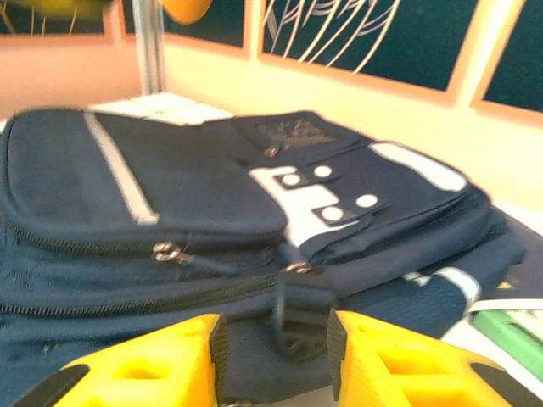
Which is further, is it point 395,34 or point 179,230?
point 395,34

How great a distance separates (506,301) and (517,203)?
0.828 ft

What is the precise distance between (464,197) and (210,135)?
0.799 ft

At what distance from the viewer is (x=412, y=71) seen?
45.4 cm

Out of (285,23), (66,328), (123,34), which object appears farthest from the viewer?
(123,34)

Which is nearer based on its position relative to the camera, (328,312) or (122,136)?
(328,312)

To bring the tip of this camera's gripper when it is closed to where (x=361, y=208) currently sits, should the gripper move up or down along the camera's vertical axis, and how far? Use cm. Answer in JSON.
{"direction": "up", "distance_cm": 3.4}

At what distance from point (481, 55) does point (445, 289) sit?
0.36m

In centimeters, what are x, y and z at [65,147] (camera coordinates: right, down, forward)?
(-13.9, -4.0, 22.5)

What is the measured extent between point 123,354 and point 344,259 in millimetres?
156

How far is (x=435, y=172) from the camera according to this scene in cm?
30.1

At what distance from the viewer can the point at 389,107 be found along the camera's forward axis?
1.601 feet

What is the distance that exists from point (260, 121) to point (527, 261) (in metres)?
0.30

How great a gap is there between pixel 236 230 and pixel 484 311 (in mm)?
198

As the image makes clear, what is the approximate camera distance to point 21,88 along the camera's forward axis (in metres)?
0.55

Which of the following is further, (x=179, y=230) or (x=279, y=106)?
(x=279, y=106)

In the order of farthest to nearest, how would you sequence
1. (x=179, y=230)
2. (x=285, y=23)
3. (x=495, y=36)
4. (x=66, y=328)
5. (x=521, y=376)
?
(x=285, y=23) → (x=495, y=36) → (x=521, y=376) → (x=179, y=230) → (x=66, y=328)

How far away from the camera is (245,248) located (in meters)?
0.19

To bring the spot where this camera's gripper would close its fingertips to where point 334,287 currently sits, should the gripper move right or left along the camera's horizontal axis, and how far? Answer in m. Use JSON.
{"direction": "right", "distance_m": 0.031}

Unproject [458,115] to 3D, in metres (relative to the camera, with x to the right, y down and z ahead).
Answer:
(0.248, -0.121, 0.440)

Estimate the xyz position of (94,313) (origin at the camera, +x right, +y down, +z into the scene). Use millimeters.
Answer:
(-77, 46, 145)

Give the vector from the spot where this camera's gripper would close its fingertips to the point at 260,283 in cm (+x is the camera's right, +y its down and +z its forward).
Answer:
(-0.7, 0.5, 7.9)

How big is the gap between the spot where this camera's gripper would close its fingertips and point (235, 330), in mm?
69

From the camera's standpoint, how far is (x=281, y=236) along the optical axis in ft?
0.67

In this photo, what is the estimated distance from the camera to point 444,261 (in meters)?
0.23

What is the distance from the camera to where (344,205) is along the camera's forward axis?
0.26m

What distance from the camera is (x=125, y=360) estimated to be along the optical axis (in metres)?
0.07
